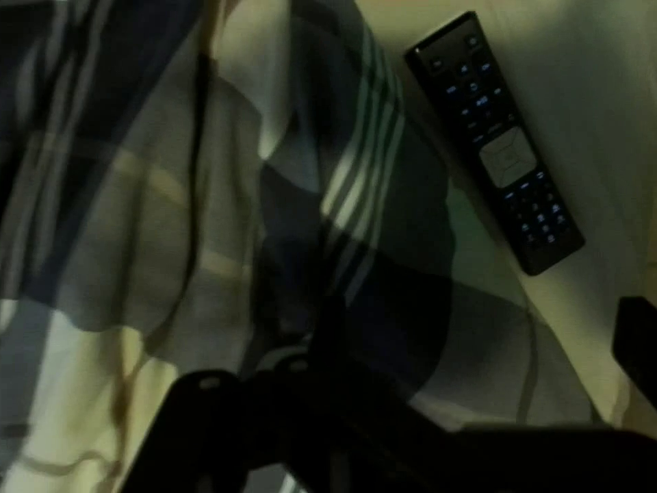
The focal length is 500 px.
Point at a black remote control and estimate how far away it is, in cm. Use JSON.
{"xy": [498, 147], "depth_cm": 34.2}
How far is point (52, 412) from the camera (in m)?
0.24
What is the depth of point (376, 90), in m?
0.24
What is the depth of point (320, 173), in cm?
24.0
